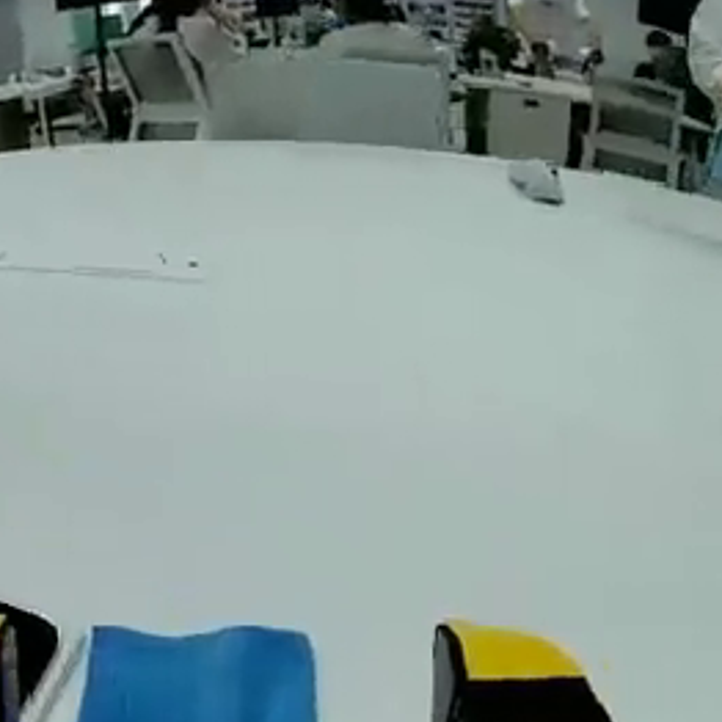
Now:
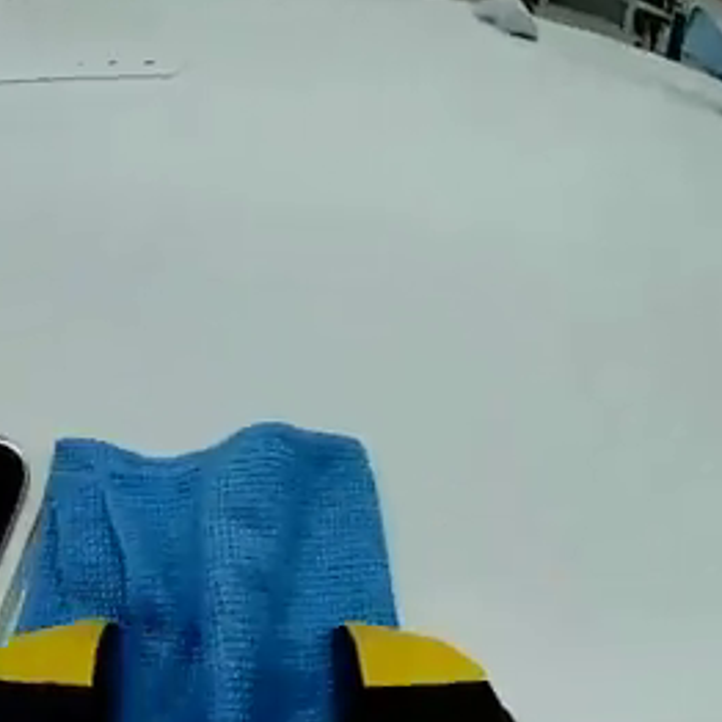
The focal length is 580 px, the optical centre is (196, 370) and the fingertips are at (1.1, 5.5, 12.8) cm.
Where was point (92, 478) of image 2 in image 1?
[116, 653]
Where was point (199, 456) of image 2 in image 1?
[194, 640]
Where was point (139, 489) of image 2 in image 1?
[148, 663]
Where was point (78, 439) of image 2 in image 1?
[109, 626]
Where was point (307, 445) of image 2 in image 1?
[271, 640]
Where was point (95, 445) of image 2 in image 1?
[120, 630]
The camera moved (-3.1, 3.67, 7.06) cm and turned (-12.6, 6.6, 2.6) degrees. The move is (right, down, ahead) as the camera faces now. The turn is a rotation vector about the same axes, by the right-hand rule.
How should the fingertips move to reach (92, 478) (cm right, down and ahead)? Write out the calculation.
In image 1: (116, 653)
Lens distortion: too large to triangulate
Estimated depth ≈ 14.0 cm
Right of the camera = (x - centre x) × depth / focal length = (92 - 196) × 14.0 / 580 = -2.5 cm
Down from the camera = (y - centre y) × depth / focal length = (478 - 370) × 14.0 / 580 = 2.6 cm
Offset = (right, down, depth) - fingertips = (-2.5, 2.6, 14.0) - (1.1, 5.5, 12.8) = (-3.6, -2.9, 1.2) cm
Between the fingers? no
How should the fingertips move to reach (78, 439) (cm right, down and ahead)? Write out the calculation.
In image 1: (109, 626)
Lens distortion: too large to triangulate
Estimated depth ≈ 15.6 cm
Right of the camera = (x - centre x) × depth / focal length = (78 - 196) × 15.6 / 580 = -3.2 cm
Down from the camera = (y - centre y) × depth / focal length = (439 - 370) × 15.6 / 580 = 1.9 cm
Offset = (right, down, depth) - fingertips = (-3.2, 1.9, 15.6) - (1.1, 5.5, 12.8) = (-4.3, -3.6, 2.8) cm
Between the fingers? no
